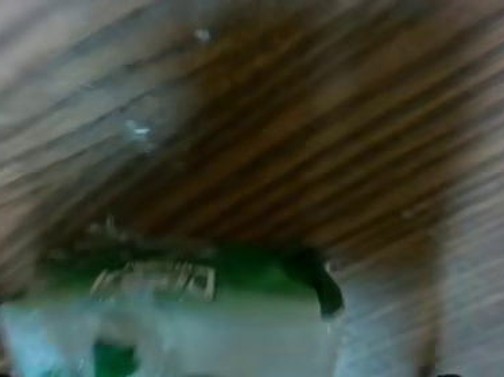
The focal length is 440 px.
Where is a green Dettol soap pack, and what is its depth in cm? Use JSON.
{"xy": [170, 338], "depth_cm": 6.8}
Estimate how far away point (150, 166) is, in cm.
8.3
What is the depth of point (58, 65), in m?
0.075
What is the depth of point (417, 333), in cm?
9.7
